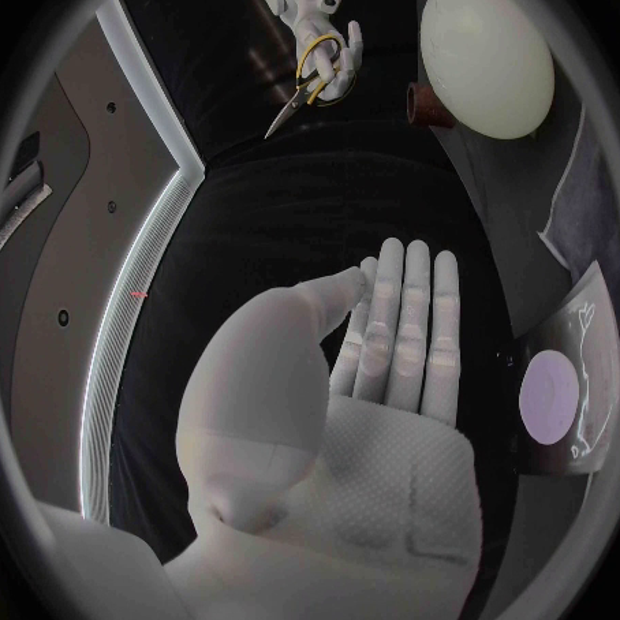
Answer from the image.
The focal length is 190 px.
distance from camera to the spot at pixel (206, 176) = 136.8 cm
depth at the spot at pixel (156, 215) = 103.3 cm
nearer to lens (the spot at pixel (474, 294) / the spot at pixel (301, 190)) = the spot at pixel (474, 294)
